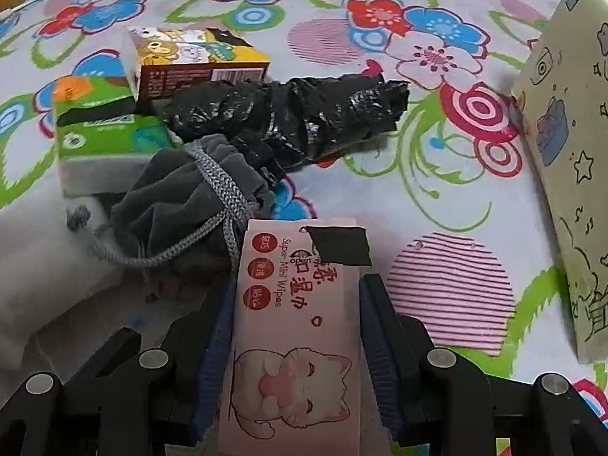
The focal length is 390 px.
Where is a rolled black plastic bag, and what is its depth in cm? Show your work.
Pixel: (292, 119)
Opposite edges: (173, 132), (399, 120)
Span in the image = sqrt((399 - 173)**2 + (132 - 120)**2) = 226 px
Real span ~ 10.4 cm
Distance = focal length * real span / span in the image = 390 * 10.4 / 226 = 17.9 cm
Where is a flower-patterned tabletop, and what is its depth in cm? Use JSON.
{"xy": [455, 161], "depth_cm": 18.8}
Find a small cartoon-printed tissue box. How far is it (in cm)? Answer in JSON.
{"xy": [194, 66], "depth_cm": 17.6}
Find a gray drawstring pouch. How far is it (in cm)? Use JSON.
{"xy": [180, 210], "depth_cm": 13.0}
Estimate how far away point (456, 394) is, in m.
0.06
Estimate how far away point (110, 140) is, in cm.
15.1
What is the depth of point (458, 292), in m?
0.14
